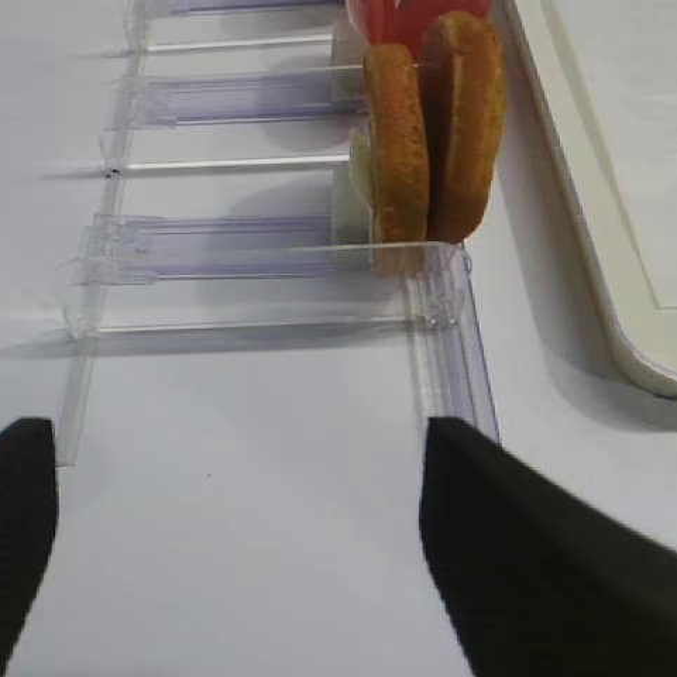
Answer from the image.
Q1. wrist cam says up or down from the tool axis for the all-brown domed bun located at <463, 62>?
[A] up [B] down
A1. [A] up

Q2. How far must the jaws travel forward to reach the level of the all-brown domed bun located at <463, 62>?
[A] 3.7 inches [B] 6.6 inches
A2. [B] 6.6 inches

Q3. Is the tool tip left of the all-brown domed bun located at <463, 62>?
[A] No [B] Yes
A3. [B] Yes

